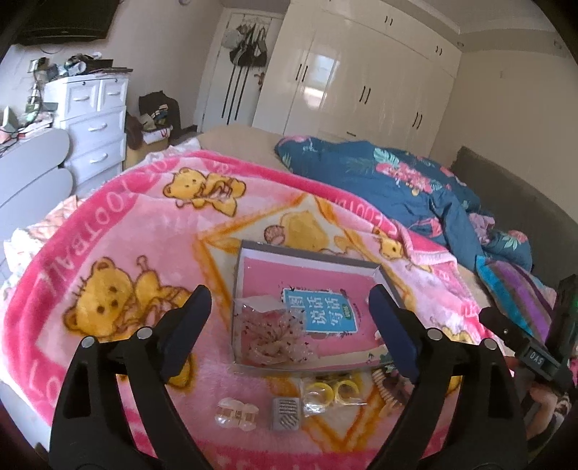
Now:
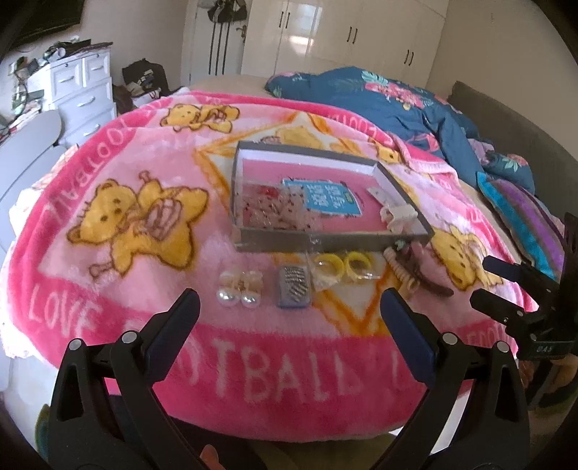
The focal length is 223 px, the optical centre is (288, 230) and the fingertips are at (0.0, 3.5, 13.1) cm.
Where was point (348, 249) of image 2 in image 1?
[338, 376]
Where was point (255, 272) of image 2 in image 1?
[252, 405]
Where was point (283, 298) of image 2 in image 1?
[275, 425]
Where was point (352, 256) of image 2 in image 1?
[341, 384]
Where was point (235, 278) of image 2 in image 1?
[233, 410]
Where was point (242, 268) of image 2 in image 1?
[239, 397]
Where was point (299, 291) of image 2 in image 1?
[290, 421]
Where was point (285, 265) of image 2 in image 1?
[279, 396]
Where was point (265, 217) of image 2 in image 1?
[264, 349]
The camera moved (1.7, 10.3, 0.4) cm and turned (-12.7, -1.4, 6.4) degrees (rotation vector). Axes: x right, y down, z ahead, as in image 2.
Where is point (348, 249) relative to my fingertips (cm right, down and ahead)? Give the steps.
Match in image 1: (338, 376)
Lens distortion: too large to triangulate
Depth ≈ 27.8 cm
Right of the camera ≈ 7.6 cm
Down from the camera ≈ 2.5 cm
Offset = (right, down, depth) − fingertips = (7.6, 2.5, 27.8) − (0.0, 3.5, 13.1) = (7.6, -1.0, 14.7) cm
If I closed now, would that point be between the fingertips? no
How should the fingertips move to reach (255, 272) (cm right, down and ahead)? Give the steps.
Match in image 1: (252, 405)
Lens distortion: too large to triangulate
Depth ≈ 20.9 cm
Right of the camera = (x − centre x) × depth / focal length = (255 − 288) × 20.9 / 223 = -3.1 cm
Down from the camera = (y − centre y) × depth / focal length = (272 − 230) × 20.9 / 223 = 3.9 cm
Offset = (right, down, depth) − fingertips = (-3.1, 3.9, 20.9) − (0.0, 3.5, 13.1) = (-3.1, 0.4, 7.8) cm
If I closed now, would that point be between the fingertips? no
